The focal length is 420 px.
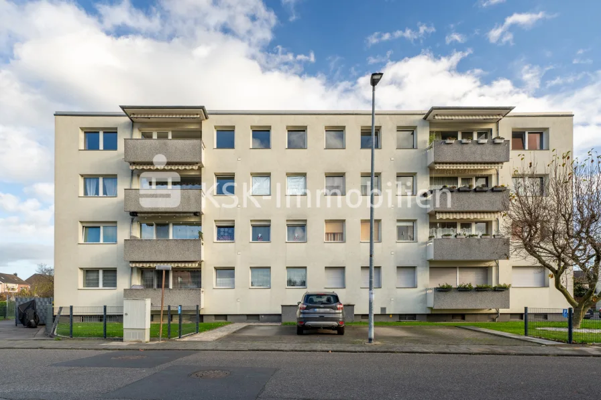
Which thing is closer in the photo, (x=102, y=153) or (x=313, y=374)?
(x=313, y=374)

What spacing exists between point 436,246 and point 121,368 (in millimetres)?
18582

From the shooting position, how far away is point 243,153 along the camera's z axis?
25844mm

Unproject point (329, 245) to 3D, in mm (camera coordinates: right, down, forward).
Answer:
(1769, 2765, 25312)

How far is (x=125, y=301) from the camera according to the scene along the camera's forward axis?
14469 mm

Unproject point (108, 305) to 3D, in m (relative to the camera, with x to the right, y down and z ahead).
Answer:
(-11.59, 6.35, 25.17)

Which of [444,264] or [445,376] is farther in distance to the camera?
[444,264]

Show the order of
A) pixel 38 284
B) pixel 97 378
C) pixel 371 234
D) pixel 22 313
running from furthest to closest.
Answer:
pixel 38 284 → pixel 22 313 → pixel 371 234 → pixel 97 378

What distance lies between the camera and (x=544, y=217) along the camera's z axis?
18656 millimetres

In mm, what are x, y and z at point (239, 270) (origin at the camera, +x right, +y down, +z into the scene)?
(-3686, 4230, 25078)

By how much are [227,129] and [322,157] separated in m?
6.34

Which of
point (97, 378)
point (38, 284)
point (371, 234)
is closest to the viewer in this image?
point (97, 378)

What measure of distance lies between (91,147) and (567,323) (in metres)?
26.6

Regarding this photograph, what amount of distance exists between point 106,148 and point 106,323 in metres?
13.2

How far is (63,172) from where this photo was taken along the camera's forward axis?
84.3ft

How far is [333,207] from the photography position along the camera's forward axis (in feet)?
84.0

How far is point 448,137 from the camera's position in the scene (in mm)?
27000

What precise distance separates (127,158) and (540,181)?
24.3m

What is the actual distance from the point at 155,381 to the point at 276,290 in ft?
53.8

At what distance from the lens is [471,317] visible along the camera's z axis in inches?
979

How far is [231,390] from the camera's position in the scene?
7.98 meters

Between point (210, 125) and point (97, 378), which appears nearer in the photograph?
point (97, 378)

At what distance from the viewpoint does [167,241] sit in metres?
24.3
